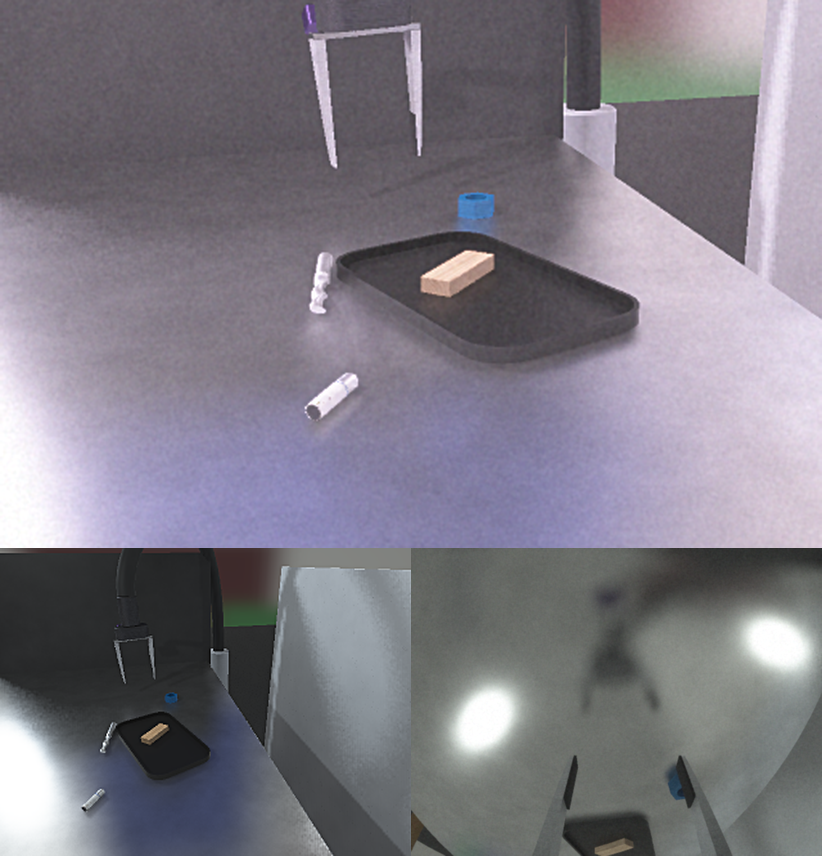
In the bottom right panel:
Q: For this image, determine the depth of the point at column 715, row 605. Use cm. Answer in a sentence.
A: In camera coordinates, the point at column 715, row 605 has a depth of 14.4 centimeters.
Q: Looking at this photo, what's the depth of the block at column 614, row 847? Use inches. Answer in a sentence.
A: The depth of the block at column 614, row 847 is 11.6 inches.
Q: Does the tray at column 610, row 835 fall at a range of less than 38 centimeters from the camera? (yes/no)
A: yes
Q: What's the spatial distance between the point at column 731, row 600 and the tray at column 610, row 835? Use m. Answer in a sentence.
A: The 3D distance between the point at column 731, row 600 and the tray at column 610, row 835 comes to 0.356 meters.
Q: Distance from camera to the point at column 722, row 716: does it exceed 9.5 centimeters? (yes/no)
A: yes
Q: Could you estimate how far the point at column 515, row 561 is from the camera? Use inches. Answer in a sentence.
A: The camera is separated from the point at column 515, row 561 by 4.8 inches.
